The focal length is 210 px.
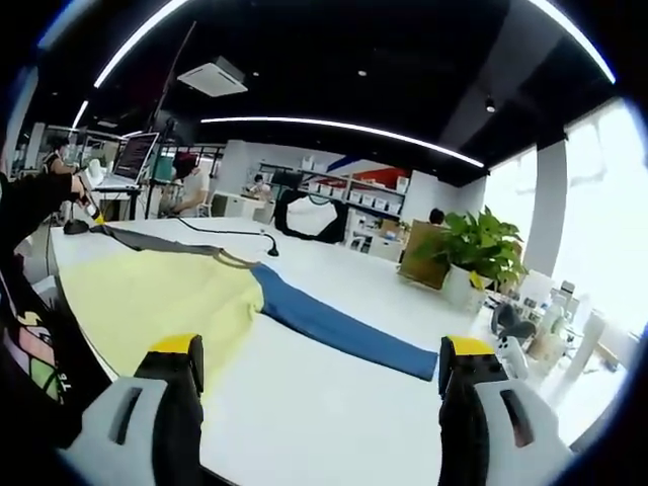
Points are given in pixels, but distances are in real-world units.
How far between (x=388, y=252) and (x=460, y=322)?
8.332 ft

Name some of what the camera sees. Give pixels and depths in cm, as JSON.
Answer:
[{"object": "potted green plant", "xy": [476, 253], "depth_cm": 54.8}]

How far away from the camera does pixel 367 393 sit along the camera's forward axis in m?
0.205

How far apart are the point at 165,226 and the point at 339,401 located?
79.7 cm

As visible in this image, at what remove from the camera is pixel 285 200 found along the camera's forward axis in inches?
54.26

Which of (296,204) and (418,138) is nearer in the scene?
(296,204)

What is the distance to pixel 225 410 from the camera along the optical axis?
13.5cm

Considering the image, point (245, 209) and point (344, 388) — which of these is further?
point (245, 209)

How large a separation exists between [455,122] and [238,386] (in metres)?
3.625

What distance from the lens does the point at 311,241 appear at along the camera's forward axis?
45.04 inches

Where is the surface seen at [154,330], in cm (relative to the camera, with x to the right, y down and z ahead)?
(-21.1, 11.1, 18.9)

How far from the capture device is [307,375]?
22.1cm

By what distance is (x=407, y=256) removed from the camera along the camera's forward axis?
2.913ft

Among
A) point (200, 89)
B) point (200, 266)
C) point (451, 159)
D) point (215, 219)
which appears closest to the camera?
point (200, 266)

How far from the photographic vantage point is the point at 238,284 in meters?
0.404

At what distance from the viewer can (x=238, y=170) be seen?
5675 mm

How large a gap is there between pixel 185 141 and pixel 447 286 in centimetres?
256.1

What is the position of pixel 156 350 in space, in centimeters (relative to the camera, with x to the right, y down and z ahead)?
(-7.5, 4.9, 6.5)
